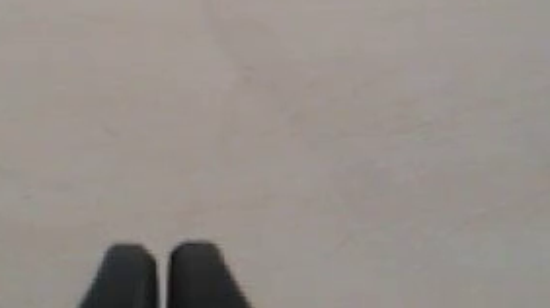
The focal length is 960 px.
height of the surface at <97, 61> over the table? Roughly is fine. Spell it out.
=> zero centimetres
